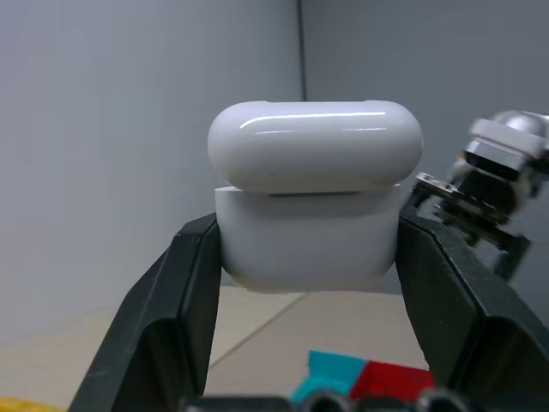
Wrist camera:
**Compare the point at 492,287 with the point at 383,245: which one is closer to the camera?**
The point at 492,287

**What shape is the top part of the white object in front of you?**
A rounded, pill-like shape

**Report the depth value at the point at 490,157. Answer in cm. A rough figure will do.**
Approximately 24 cm

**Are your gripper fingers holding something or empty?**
Holding something

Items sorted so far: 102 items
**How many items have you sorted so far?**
I have sorted 102 items so far.

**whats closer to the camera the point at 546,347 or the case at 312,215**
The point at 546,347

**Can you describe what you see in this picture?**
A glossy white case with a rounded lid is held between two dark gripper fingers, with grey walls, a pale surface, some colourful items and part of another robot arm behind it.

